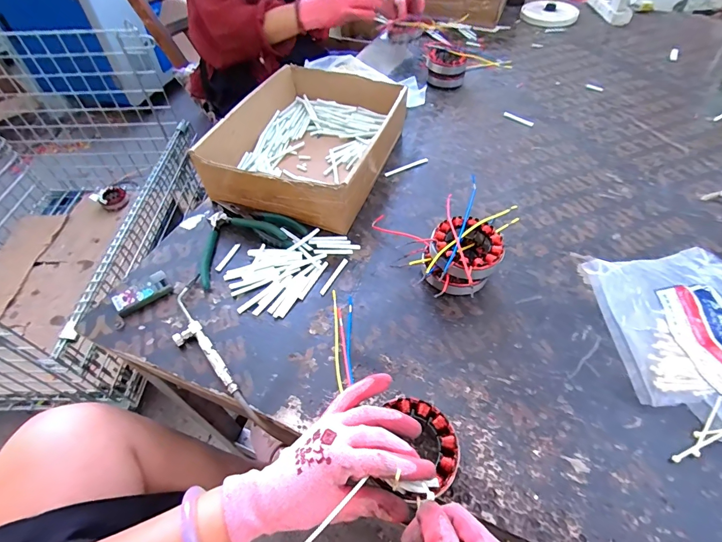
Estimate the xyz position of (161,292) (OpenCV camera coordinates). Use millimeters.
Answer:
(-253, 27, 468)

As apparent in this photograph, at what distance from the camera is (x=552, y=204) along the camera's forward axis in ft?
1.923

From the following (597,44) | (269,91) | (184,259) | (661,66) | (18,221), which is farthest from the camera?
(18,221)

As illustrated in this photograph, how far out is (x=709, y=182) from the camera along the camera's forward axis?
61.0 centimetres

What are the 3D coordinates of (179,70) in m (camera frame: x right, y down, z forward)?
(-0.526, -0.580, 1.069)

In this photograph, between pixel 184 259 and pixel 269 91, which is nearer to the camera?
pixel 184 259

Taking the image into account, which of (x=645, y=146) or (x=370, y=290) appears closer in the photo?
(x=370, y=290)

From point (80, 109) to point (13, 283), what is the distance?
53.3cm

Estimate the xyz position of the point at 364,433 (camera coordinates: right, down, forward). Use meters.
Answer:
(0.003, 0.134, 0.306)

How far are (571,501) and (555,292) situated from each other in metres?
0.240

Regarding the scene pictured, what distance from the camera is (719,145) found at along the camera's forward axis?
2.240 feet

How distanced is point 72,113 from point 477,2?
1210 millimetres

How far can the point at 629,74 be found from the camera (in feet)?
2.804

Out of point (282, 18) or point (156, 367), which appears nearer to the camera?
point (156, 367)

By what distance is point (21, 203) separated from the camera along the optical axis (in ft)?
4.066

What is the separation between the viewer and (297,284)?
1.576 feet

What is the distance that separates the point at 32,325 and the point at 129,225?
17.24 inches

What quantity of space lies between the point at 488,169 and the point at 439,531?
0.555 metres

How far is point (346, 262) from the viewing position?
0.506 meters

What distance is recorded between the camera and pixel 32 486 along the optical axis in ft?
1.111

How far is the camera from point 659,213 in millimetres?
566

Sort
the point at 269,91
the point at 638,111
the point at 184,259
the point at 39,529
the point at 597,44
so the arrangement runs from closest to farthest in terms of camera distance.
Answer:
the point at 39,529
the point at 184,259
the point at 269,91
the point at 638,111
the point at 597,44
